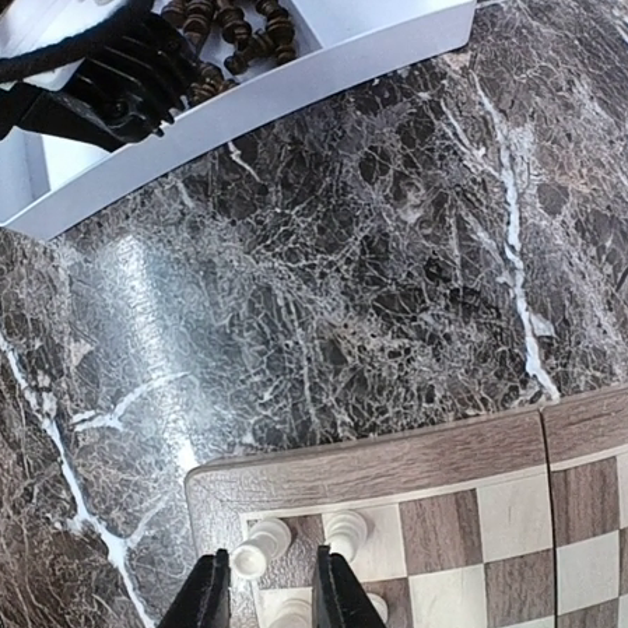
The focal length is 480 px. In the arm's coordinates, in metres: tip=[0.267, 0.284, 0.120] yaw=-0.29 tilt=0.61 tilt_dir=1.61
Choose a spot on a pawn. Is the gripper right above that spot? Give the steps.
Pawn: at (269, 540)
Where the gripper would land: (319, 495)
Offset right in the image ≈ -0.019 m
Offset up in the image ≈ -0.018 m
Image right, in the arm's axes = (cos(yaw), sin(yaw)) = (cos(-0.29), sin(-0.29)) = (0.958, -0.286)
Image up, in the arm's axes = (-sin(yaw), cos(yaw)) = (0.286, 0.958)
Move = offset right · image right + offset up · image up = -0.019 · (0.958, -0.286) + (-0.018) · (0.286, 0.958) = (-0.023, -0.012) m
Target = tip + move = (0.267, 0.284) + (-0.023, -0.012) = (0.244, 0.272) m
Distance to move = √((-0.023)² + (-0.012)²) = 0.026 m
Lined up (within 0.02 m)? 0.026 ≥ 0.02, so no
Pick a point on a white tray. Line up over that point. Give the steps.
White tray: at (28, 186)
Where the gripper would land: (319, 495)
Offset right in the image ≈ -0.166 m
Offset up in the image ≈ 0.154 m
Image right, in the arm's axes = (cos(yaw), sin(yaw)) = (cos(-0.29), sin(-0.29)) = (0.958, -0.286)
Image up, in the arm's axes = (-sin(yaw), cos(yaw)) = (0.286, 0.958)
Move = offset right · image right + offset up · image up = -0.166 · (0.958, -0.286) + 0.154 · (0.286, 0.958) = (-0.115, 0.195) m
Target = tip + move = (0.267, 0.284) + (-0.115, 0.195) = (0.152, 0.479) m
Distance to move = √((-0.115)² + 0.195²) = 0.226 m
Lined up before moving (within 0.02 m)? 0.226 ≥ 0.02, so no
